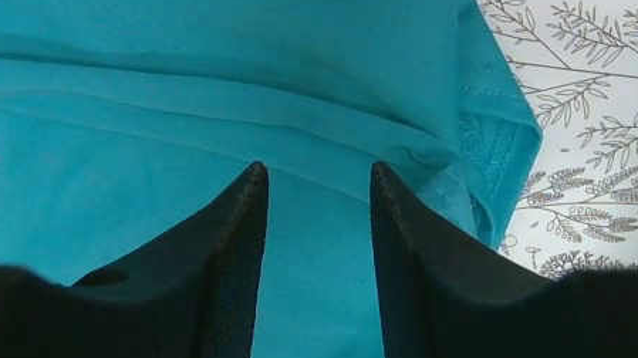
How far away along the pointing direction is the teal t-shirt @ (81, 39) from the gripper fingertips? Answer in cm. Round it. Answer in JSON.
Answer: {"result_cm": 7}
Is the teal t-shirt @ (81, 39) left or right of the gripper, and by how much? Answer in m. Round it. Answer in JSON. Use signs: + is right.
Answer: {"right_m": -0.09}
